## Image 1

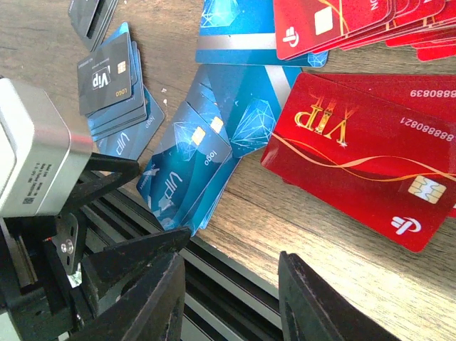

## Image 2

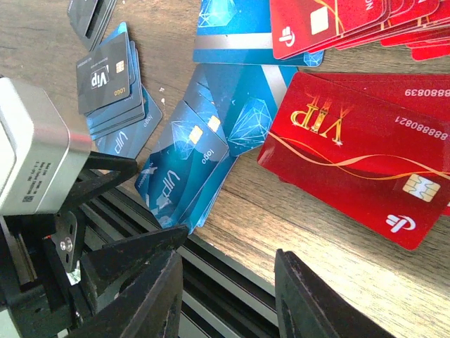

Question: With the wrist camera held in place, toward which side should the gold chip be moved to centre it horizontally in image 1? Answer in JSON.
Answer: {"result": "left"}

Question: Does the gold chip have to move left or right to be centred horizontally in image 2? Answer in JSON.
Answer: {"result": "left"}

